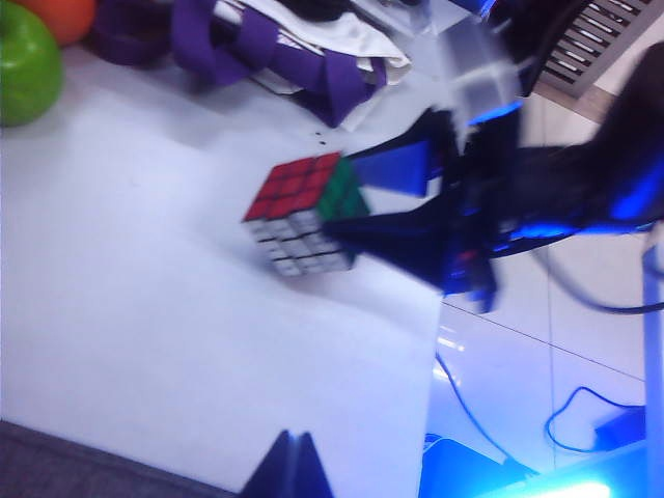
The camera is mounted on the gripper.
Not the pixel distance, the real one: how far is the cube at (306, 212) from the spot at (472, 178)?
104 millimetres.
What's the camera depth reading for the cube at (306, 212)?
288 millimetres.
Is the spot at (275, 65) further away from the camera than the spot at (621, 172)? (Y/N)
Y.
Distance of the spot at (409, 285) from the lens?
402 millimetres.
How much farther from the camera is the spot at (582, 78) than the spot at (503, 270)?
644 millimetres.
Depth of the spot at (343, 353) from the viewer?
351 millimetres.
